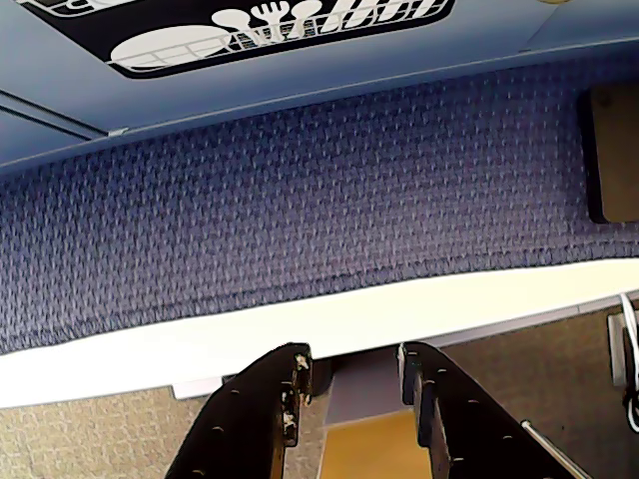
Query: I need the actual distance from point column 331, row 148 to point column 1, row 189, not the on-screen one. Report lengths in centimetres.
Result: 20 cm
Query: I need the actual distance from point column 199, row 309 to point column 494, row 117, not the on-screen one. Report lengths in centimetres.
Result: 20 cm
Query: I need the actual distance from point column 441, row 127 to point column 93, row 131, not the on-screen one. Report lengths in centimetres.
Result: 19 cm
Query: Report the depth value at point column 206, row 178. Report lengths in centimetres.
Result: 37 cm
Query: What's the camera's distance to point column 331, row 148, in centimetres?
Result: 36 cm
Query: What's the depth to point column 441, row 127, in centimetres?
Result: 36 cm
